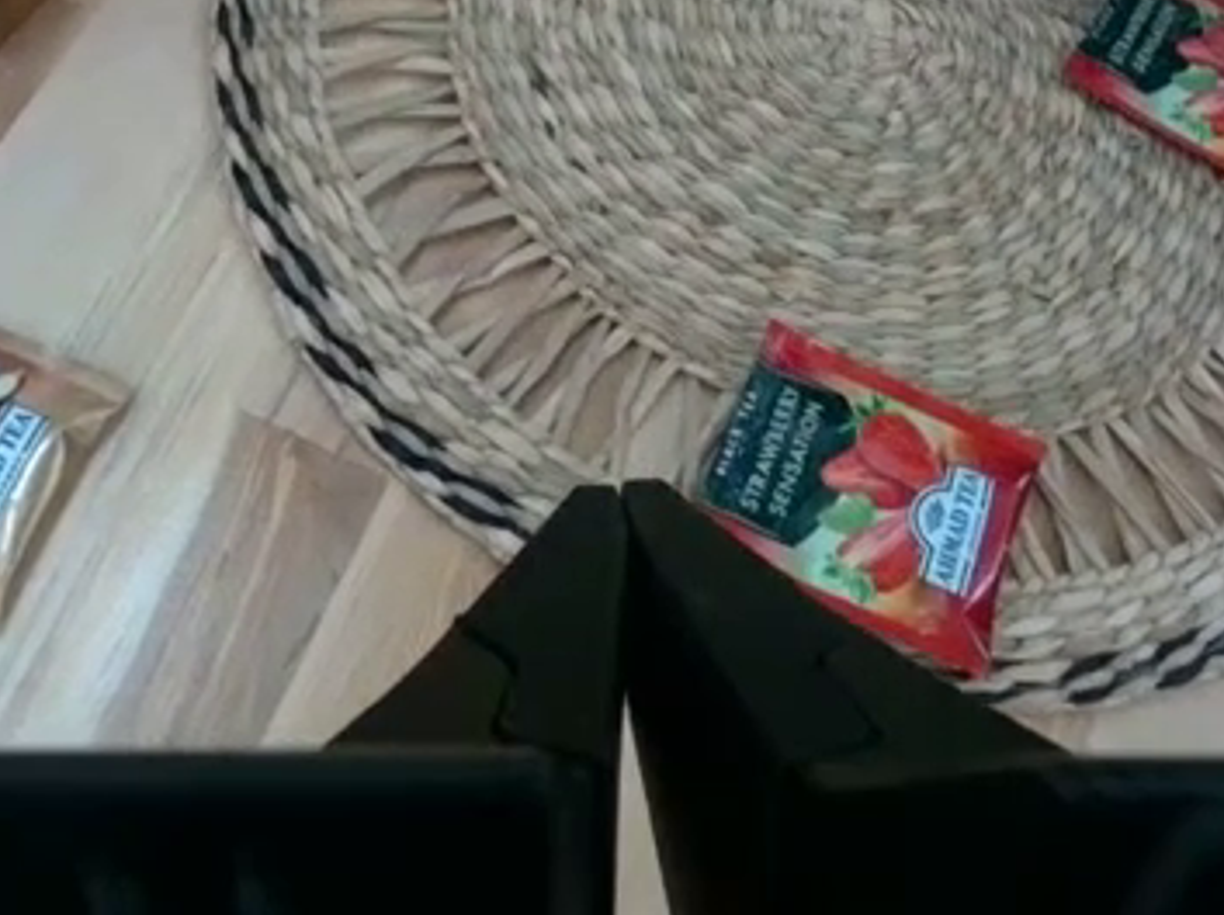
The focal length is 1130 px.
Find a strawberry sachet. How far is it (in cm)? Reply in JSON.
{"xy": [868, 483], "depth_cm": 27.5}
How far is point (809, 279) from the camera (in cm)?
29.8
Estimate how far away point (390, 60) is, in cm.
30.5
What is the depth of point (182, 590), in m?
0.25
